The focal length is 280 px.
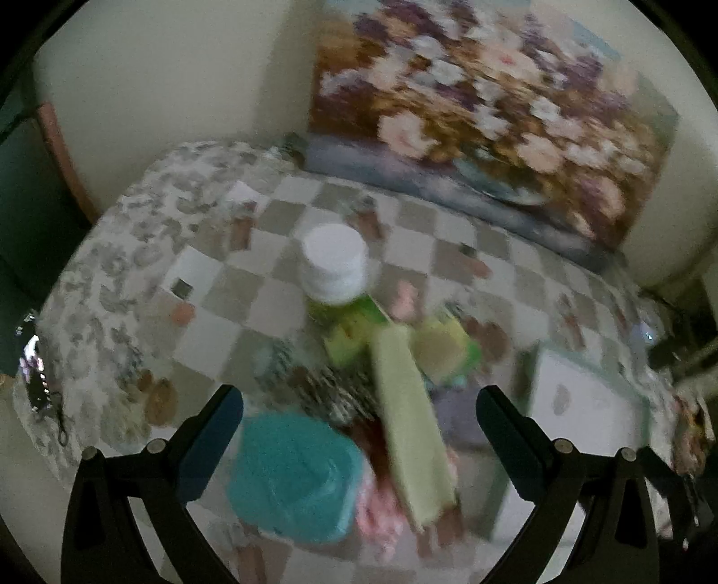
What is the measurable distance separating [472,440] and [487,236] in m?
0.299

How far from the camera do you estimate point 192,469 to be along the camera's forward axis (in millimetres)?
63

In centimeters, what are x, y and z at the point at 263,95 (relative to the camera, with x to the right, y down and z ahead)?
(-18.4, -41.5, 39.5)

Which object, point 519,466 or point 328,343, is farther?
point 328,343

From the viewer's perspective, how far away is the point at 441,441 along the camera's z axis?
215mm

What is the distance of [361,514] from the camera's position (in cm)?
15.9

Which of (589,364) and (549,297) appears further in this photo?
(549,297)

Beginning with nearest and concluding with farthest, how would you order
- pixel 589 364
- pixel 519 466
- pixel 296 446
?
1. pixel 519 466
2. pixel 296 446
3. pixel 589 364

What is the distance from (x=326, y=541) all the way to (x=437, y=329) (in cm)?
19.9

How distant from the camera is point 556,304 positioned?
0.334 metres

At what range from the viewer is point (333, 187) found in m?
0.407

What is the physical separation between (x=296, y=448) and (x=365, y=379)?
91 millimetres

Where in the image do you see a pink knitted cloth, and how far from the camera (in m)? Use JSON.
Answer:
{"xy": [382, 508], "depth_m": 0.169}

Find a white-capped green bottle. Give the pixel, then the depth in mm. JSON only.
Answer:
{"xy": [334, 270], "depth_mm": 207}

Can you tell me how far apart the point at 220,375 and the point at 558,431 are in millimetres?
393

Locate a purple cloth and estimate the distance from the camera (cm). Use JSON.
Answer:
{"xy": [458, 413], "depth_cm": 24.1}

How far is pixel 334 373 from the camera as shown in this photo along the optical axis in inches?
9.17

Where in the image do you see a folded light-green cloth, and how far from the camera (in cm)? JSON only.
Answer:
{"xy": [411, 427], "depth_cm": 20.1}

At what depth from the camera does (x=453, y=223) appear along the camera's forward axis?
38.9 cm

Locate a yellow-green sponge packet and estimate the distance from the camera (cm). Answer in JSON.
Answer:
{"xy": [442, 353], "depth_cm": 23.5}

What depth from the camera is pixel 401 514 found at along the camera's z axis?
0.175m

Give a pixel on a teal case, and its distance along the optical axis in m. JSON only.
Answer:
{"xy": [292, 476], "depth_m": 0.145}

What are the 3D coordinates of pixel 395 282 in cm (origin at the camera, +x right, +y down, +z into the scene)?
(4.5, -3.1, 32.9)
